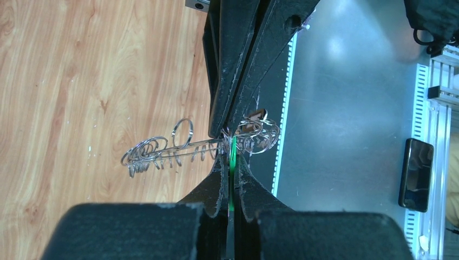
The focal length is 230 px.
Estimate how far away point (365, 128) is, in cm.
52.7
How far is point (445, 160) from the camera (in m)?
0.588
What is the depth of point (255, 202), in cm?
8.0
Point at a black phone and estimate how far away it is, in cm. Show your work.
Location: (416, 174)
Endpoints: (412, 210), (421, 140)
Apparent size = sqrt((421 - 412)^2 + (210 - 140)^2) = 71 px
True size: about 16.5 cm
Distance from the camera = focal length * true size / apparent size = 230 * 16.5 / 71 = 53.5 cm
